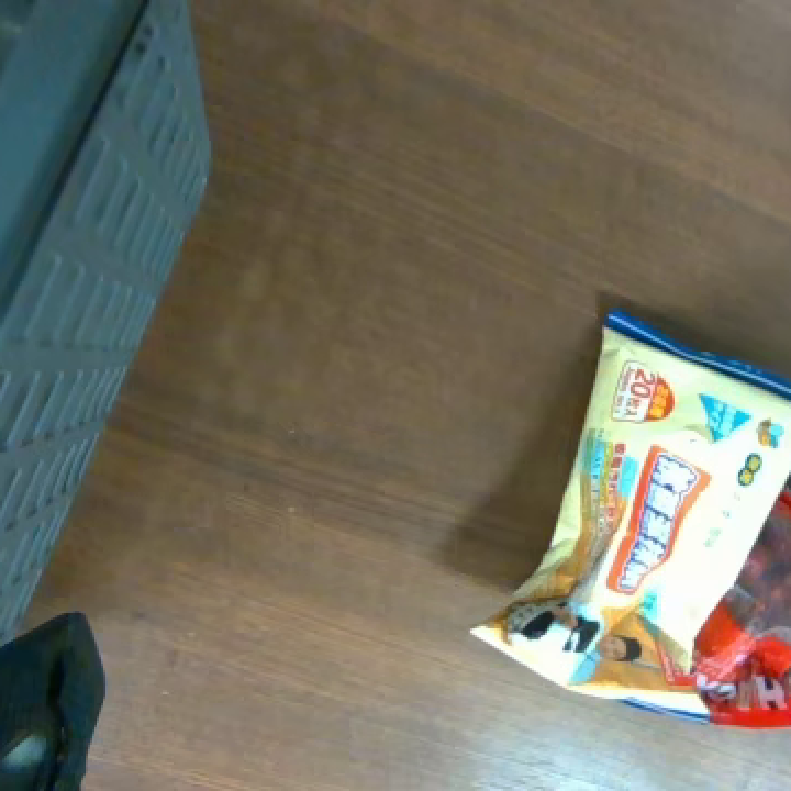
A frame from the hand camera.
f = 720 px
1. Compute the distance from the fingertips to the yellow snack packet @ (697, 429). [inches]
The gap between the jaw tips and the yellow snack packet @ (697, 429) is about 13.8 inches.
